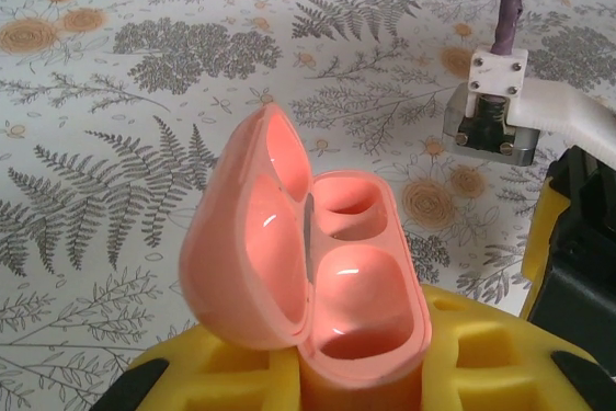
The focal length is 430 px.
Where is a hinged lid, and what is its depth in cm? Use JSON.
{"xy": [246, 248], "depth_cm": 5.7}
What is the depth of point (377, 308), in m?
0.07
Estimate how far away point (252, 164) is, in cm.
7.1
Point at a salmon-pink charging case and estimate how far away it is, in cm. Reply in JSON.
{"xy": [297, 259], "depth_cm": 7.3}
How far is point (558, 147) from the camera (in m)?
0.37
